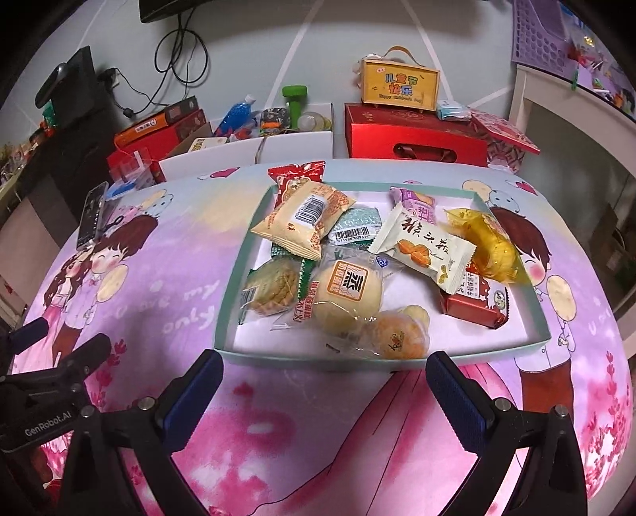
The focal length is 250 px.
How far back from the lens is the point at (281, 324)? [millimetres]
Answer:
211
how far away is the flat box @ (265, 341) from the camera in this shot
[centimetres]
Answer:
20.2
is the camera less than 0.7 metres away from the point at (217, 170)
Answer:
Yes
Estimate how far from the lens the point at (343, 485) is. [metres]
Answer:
0.125
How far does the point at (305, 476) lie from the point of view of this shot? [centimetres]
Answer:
13.1
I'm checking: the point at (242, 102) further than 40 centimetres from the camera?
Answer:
Yes
